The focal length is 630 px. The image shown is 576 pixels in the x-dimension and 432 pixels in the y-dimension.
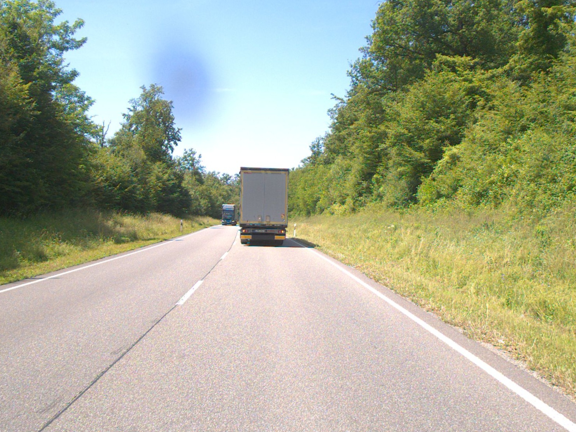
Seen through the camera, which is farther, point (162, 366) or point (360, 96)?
point (360, 96)

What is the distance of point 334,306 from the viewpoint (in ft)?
36.0

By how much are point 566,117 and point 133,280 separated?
17.3 meters

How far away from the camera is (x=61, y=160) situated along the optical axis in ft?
134

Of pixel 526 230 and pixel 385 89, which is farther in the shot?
pixel 385 89

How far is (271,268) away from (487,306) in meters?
8.82

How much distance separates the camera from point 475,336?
817 centimetres

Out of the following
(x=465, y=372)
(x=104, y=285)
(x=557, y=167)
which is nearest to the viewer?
(x=465, y=372)

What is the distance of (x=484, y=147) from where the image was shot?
31951 mm

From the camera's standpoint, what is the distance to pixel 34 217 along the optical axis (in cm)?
3496

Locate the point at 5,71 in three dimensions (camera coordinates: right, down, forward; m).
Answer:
(-14.36, -7.00, 32.13)

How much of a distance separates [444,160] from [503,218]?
14.9 metres

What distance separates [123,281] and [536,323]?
9.48m

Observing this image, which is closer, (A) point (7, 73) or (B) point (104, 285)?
(B) point (104, 285)

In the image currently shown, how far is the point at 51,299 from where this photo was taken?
1189 centimetres

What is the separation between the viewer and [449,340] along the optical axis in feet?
26.3

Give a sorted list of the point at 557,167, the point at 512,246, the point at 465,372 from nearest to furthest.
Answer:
the point at 465,372 < the point at 512,246 < the point at 557,167

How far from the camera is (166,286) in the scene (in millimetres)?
14034

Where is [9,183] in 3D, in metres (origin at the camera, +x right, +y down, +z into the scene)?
(-13.33, -1.46, 30.23)

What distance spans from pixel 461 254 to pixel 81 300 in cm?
1153

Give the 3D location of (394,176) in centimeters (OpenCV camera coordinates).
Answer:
(849, -300, 4988)

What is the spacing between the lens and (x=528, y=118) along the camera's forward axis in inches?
1154

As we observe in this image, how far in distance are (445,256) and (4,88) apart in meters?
20.2
